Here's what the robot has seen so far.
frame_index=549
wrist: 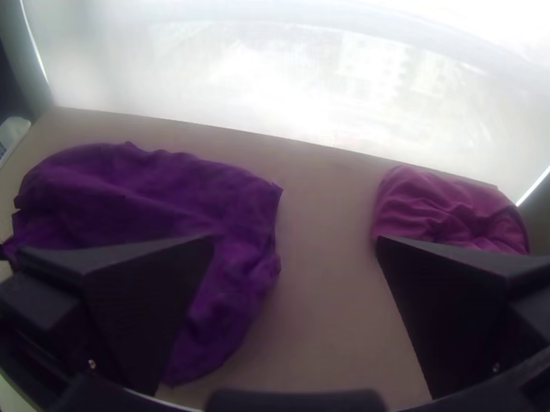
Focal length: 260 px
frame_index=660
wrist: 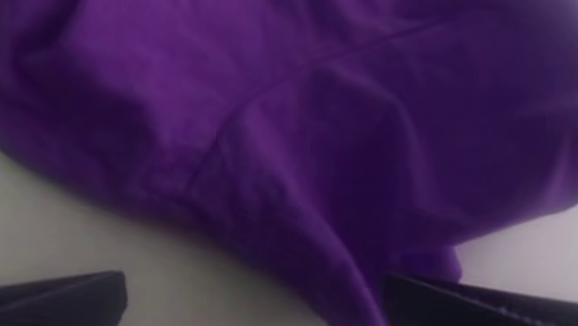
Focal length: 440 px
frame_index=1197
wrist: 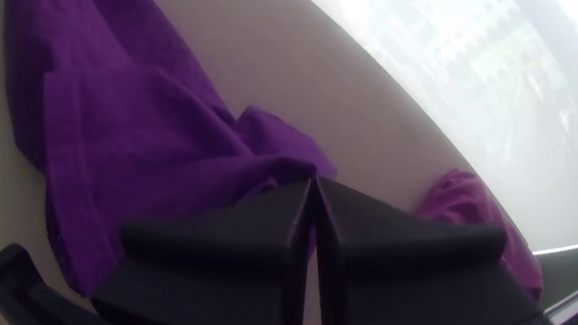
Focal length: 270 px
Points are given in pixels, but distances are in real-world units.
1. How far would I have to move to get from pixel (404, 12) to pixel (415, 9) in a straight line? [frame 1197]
around 2.1 cm
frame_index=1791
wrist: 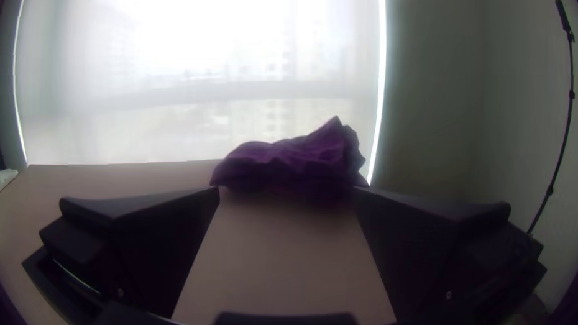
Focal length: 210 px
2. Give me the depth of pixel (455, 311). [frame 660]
around 7.9 cm
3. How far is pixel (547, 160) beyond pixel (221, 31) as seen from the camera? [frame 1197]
around 13.3 cm
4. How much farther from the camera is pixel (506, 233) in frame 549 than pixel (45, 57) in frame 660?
14.6 cm
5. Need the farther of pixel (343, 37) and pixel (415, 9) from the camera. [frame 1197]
pixel (415, 9)
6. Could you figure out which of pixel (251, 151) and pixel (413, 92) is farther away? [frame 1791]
pixel (413, 92)
